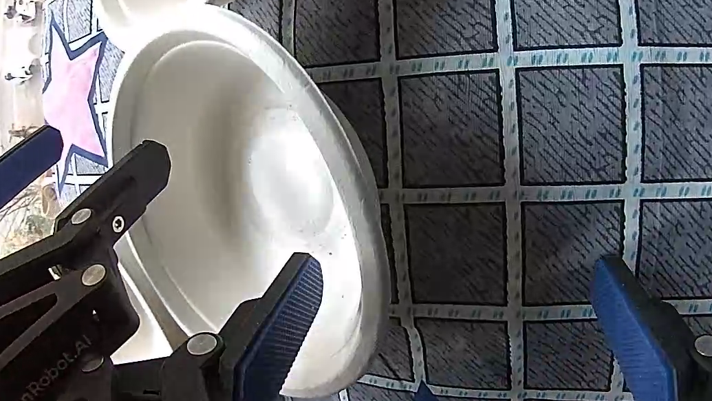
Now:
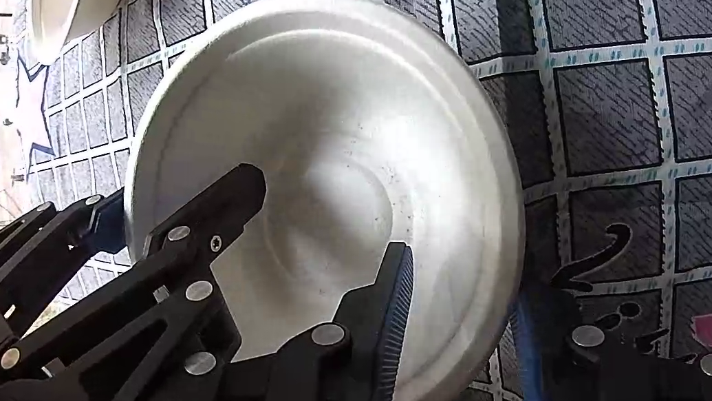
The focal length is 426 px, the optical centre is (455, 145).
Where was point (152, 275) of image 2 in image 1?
on the gripper
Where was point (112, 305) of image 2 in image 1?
on the gripper
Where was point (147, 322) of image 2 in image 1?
on the gripper
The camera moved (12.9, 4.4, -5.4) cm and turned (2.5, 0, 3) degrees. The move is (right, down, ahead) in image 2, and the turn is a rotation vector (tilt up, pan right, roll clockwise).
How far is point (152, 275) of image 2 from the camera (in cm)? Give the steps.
In image 1: it moves with the camera, so can't triangulate
Depth: about 8.3 cm
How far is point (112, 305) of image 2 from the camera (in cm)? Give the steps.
In image 1: it moves with the camera, so can't triangulate
Depth: about 7.3 cm
